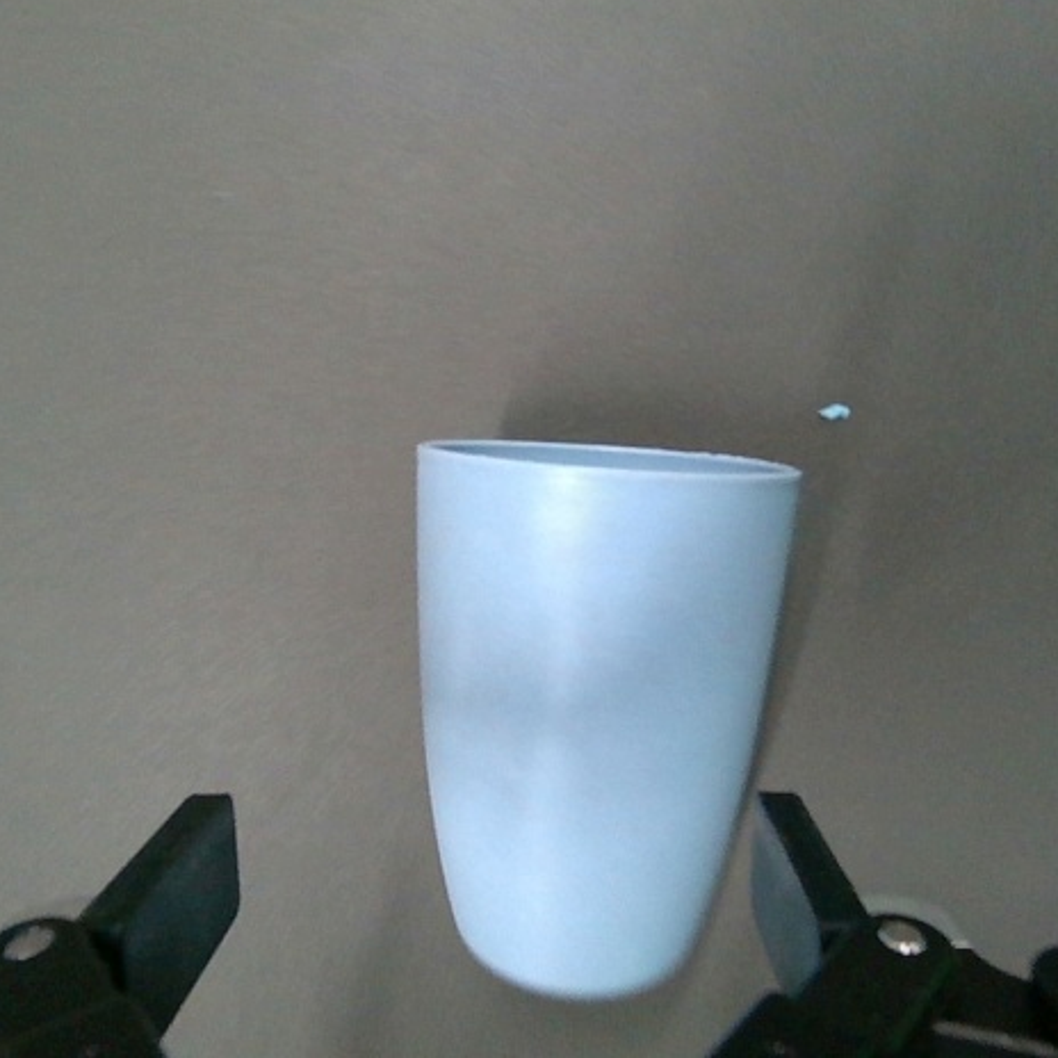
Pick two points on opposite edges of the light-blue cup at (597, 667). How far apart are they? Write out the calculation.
Physical size ≈ 13.0 cm
Endpoints: (579, 998), (609, 447)
Size in the image = √((609 − 579)² + (998 − 447)²) = 552 px
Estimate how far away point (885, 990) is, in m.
0.095
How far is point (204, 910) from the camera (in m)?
0.137
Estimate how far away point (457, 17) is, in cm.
22.8
